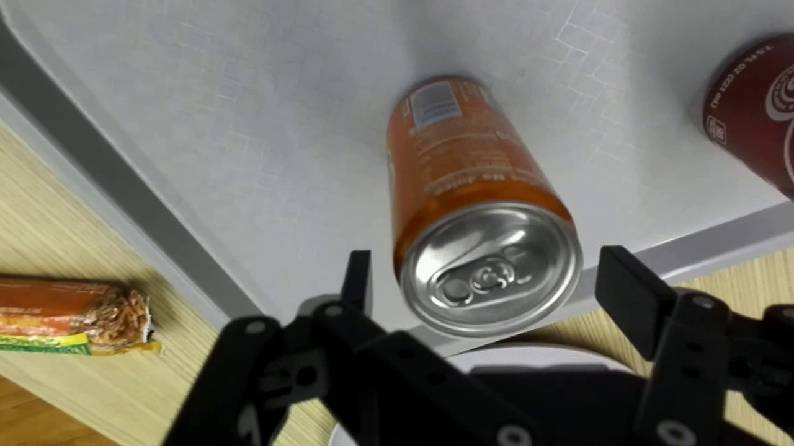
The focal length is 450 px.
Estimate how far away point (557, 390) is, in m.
0.093
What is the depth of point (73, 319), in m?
0.247
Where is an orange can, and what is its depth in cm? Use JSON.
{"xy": [468, 154], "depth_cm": 14.6}
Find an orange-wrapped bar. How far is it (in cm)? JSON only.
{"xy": [69, 316], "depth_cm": 24.7}
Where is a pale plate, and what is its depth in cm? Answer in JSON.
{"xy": [539, 355], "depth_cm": 31.5}
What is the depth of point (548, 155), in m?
0.231
